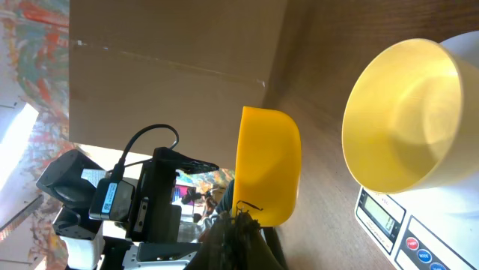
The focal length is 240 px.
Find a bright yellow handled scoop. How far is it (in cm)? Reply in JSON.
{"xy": [266, 165], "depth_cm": 12.1}
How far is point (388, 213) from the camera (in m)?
0.254
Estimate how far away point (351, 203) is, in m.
0.348
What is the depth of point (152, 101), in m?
0.987
